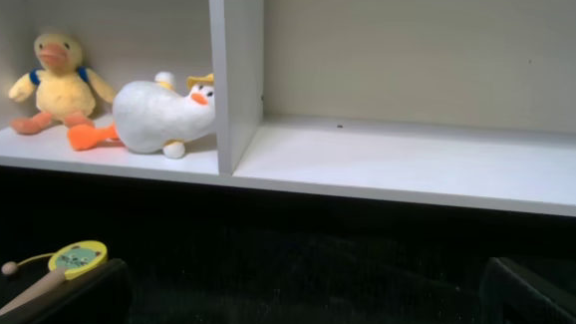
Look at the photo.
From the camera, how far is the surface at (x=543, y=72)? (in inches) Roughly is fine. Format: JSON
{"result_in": 17}

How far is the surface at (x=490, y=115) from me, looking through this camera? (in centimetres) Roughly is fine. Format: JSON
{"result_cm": 47}

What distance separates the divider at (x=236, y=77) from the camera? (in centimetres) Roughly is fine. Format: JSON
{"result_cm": 31}

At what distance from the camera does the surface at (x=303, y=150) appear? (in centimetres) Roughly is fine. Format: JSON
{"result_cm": 38}

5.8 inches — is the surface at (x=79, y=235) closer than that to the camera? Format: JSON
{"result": false}

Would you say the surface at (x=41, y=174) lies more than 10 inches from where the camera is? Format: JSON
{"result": true}

